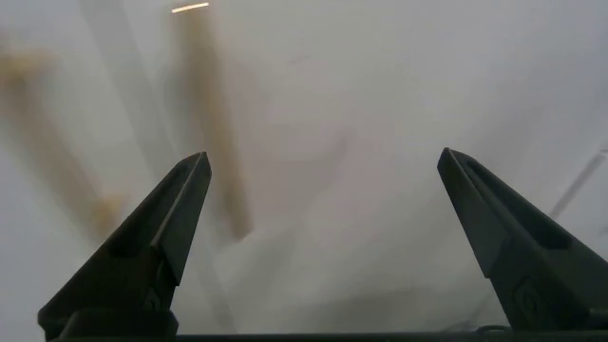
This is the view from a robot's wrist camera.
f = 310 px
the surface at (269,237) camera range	24.0 centimetres.
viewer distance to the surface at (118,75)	13.6 centimetres.
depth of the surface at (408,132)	19.7 centimetres.
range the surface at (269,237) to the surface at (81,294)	17.5 centimetres.
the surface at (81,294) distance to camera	6.8 centimetres.
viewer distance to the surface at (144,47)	13.1 centimetres.
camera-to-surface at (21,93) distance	13.2 centimetres.
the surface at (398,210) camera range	25.5 centimetres.
